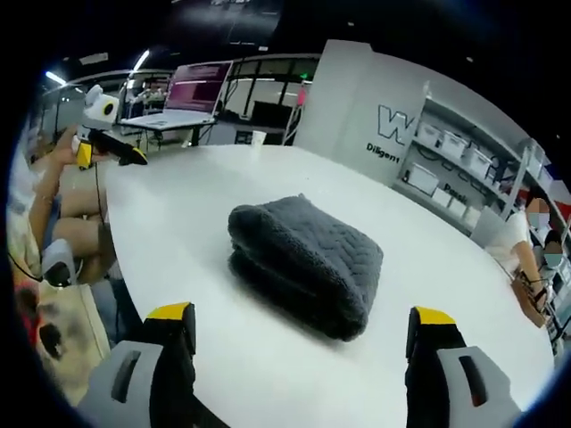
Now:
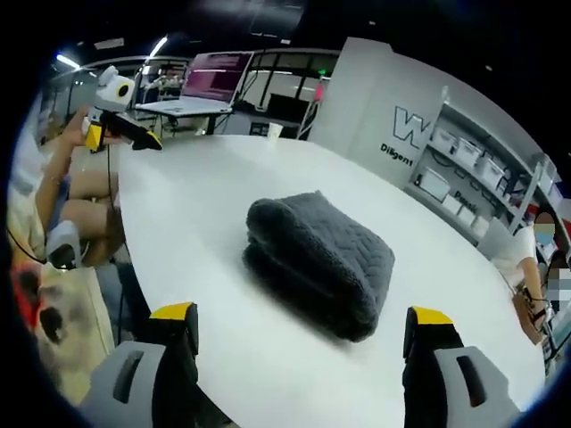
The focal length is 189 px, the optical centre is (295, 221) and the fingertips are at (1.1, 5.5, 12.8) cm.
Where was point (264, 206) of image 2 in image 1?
[244, 212]
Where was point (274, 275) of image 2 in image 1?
[259, 280]
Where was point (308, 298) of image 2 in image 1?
[294, 300]
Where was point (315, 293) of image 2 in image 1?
[300, 295]
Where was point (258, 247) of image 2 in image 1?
[242, 254]
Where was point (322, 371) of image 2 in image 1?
[314, 372]
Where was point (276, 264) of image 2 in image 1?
[260, 269]
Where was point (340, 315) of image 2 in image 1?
[326, 315]
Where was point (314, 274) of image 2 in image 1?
[297, 275]
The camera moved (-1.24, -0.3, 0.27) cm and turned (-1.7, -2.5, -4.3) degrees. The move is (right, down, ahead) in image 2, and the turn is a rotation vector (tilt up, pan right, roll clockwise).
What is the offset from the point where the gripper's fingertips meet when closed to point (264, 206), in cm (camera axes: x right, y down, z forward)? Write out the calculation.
Same point in image 1: (244, 212)
Lens distortion: too large to triangulate
Depth ≈ 18.3 cm
Right of the camera = (x − centre x) × depth / focal length = (264 − 295) × 18.3 / 189 = -3.0 cm
Down from the camera = (y − centre y) × depth / focal length = (206 − 221) × 18.3 / 189 = -1.5 cm
From the fingertips = (right, down, depth) − fingertips = (-3.0, -1.5, 18.3) − (1.1, 5.5, 12.8) = (-4.1, -7.0, 5.5) cm
If I closed now, would that point be between the fingertips? no
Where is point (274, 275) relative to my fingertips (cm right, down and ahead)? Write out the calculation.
Same point in image 1: (259, 280)
Lens distortion: small
Without the rotation = (259, 280) rotated by (1.7, 2.5, 4.3) degrees = (264, 271)
Parallax in x = 264 − 274 = -10 px
Pixels from centre = 264 − 295 = -31 px
Depth = (focal length × move right − pixels from centre × move ahead) / parallax = (189 × (-1.24) − (-31) × 0.27) / (-10) = (-234.36 − (-8.37)) / (-10) = -225.99 / (-10) = 22.6 cm
Right of the camera ≈ -2.6 cm
Down from the camera ≈ 6.6 cm
From the fingertips = (right, down, depth) − fingertips = (-2.6, 6.6, 22.6) − (1.1, 5.5, 12.8) = (-3.7, 1.1, 9.8) cm
If I closed now, would that point be between the fingertips? no
